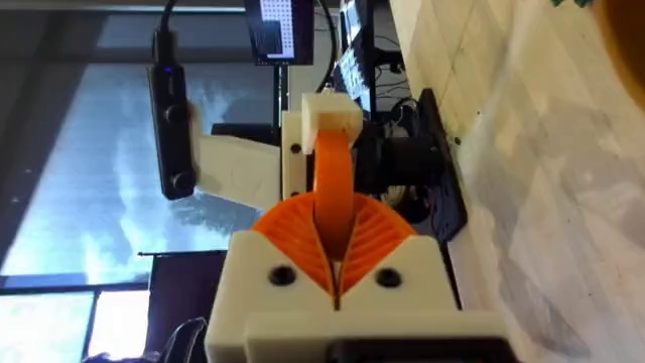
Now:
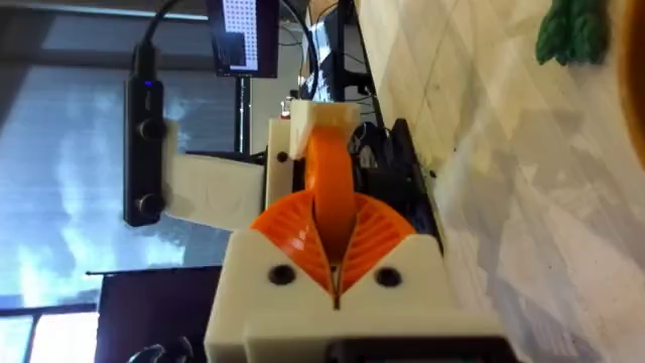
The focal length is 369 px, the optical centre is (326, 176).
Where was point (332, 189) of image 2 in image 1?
moved
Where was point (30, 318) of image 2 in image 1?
[92, 294]
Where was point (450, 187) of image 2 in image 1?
[476, 155]
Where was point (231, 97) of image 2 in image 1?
[270, 86]
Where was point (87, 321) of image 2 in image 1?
[140, 298]
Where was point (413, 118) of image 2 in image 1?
[439, 87]
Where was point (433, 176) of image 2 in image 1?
[458, 143]
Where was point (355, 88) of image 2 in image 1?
[387, 66]
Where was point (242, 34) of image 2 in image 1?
[278, 22]
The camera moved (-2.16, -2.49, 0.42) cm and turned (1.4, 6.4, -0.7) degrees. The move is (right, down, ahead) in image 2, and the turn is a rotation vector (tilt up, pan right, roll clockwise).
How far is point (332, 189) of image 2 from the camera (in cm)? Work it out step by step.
In image 1: it moved, so can't triangulate
Depth: about 17.5 cm
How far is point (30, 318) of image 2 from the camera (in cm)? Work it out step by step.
In image 1: (92, 294)
Lens distortion: small
Without the rotation = (92, 294) rotated by (-1.4, -6.4, 0.7) degrees = (25, 311)
Disparity in y = 311 - 318 = -7 px, too small to triangulate
Depth: about 188.5 cm
